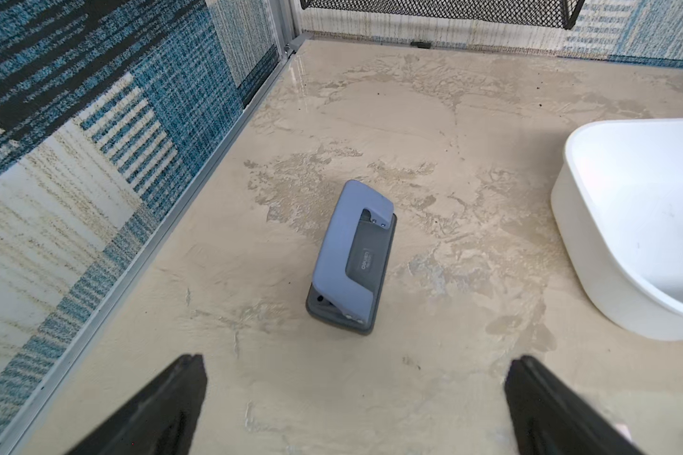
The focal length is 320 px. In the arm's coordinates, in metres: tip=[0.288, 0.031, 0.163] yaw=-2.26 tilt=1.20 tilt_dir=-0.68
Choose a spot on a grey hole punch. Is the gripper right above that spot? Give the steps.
Grey hole punch: pixel (340, 280)
Going straight down, the gripper lands at: (367, 436)
Offset right in the image: about -0.016 m
Offset up in the image: about 0.079 m
Image right, in the arm's axes = (cos(yaw), sin(yaw)) = (cos(-2.26), sin(-2.26)) = (-0.636, -0.772)
Image up, in the arm's axes = (-sin(yaw), cos(yaw)) = (0.772, -0.636)
Move = offset right * image right + offset up * image up = -0.016 * (-0.636, -0.772) + 0.079 * (0.772, -0.636) = (0.071, -0.038) m
Goal = tip + move = (0.288, 0.031) + (0.071, -0.038) = (0.359, -0.007) m
Length of the move = sqrt(0.071^2 + (-0.038)^2) = 0.081 m
Lined up (within 0.02 m)? 0.081 >= 0.02, so no
